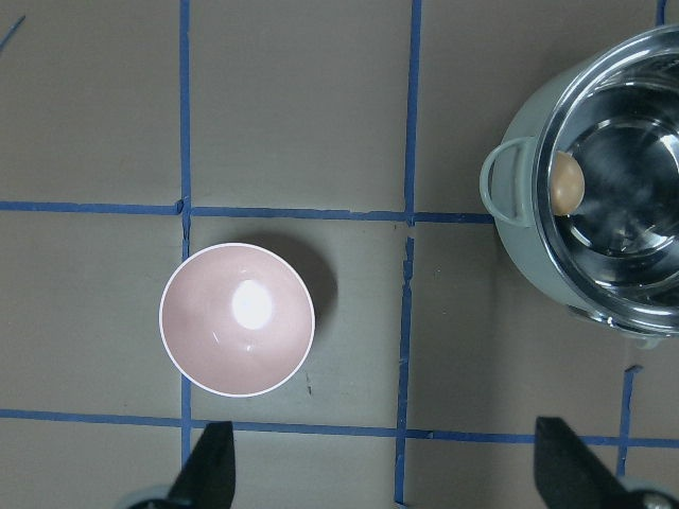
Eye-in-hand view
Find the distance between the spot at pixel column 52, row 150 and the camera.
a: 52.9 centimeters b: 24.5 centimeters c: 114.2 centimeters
a
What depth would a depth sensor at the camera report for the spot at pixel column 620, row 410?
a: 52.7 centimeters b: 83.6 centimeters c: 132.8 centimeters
a
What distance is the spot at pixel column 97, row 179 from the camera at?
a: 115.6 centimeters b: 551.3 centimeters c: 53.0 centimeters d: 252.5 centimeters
c
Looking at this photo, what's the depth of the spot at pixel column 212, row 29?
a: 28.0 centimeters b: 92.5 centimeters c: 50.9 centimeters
c
